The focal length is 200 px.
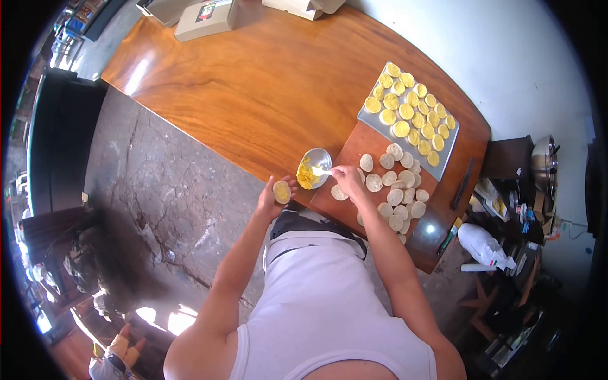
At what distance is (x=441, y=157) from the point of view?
67.9cm

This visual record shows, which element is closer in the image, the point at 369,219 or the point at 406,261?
the point at 406,261

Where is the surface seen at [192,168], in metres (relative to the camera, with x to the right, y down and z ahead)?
(-0.900, -0.166, 1.392)

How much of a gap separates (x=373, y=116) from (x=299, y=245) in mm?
525

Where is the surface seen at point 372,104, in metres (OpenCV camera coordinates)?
(0.254, -0.311, 0.645)

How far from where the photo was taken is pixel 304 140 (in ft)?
2.142

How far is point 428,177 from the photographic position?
68.2cm

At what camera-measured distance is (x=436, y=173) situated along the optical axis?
0.677m

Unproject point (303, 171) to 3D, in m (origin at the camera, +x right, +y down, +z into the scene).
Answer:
(-0.001, -0.058, 0.654)

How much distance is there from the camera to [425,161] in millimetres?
681

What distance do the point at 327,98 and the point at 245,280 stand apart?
0.618 metres

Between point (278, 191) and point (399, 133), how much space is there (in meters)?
0.490

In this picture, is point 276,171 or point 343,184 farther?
point 276,171

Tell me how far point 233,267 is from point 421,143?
77.6 centimetres

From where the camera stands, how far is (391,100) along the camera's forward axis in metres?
0.646

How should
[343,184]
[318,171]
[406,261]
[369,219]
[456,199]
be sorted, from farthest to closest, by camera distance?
[456,199] → [318,171] → [343,184] → [369,219] → [406,261]

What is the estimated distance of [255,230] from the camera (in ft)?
1.603

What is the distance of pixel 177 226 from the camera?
1446 mm

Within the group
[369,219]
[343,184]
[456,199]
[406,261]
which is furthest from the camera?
[456,199]

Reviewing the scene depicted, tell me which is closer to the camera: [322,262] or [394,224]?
[322,262]

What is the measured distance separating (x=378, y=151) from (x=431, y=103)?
381 millimetres

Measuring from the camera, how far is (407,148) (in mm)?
691

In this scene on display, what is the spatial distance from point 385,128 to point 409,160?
0.151 meters
